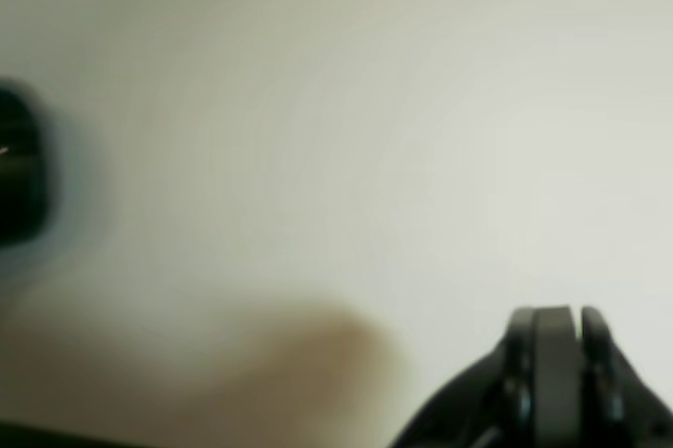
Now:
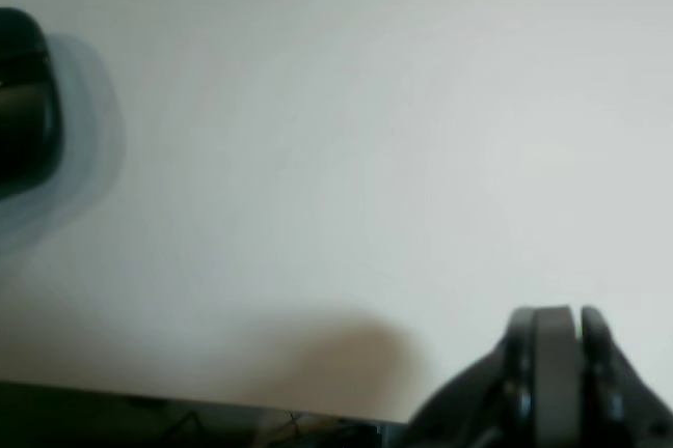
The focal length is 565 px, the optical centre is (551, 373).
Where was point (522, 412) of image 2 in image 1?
on the gripper
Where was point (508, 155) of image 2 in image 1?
[451, 248]
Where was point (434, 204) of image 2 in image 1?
[382, 287]
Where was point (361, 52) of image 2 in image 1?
[328, 145]
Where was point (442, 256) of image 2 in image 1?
[386, 334]
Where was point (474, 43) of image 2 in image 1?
[428, 147]
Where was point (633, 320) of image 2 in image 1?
hidden
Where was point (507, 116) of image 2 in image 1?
[452, 214]
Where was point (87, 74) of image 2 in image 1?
[79, 141]
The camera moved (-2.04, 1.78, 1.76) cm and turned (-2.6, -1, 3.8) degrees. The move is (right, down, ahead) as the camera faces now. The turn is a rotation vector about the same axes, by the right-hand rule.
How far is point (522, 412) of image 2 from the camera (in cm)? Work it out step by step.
Same point in image 1: it moves with the camera, so can't triangulate
Depth by eye: about 9.8 cm
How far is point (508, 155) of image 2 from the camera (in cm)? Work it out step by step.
Same point in image 1: (451, 248)
Lens distortion: small
With the camera's turn undone = (451, 248) rotated by (2.6, 1, -3.8) degrees = (451, 228)
Parallax in y = 228 - 155 = 73 px
Pixels from centre = 228 - 373 = -145 px
Depth = (focal length * move down - pixels from centre * move ahead) / parallax = (565 * 1.78 - (-145) * 1.76) / 73 = (1005.7 - (-255.2)) / 73 = 1260.9 / 73 = 17.3 cm
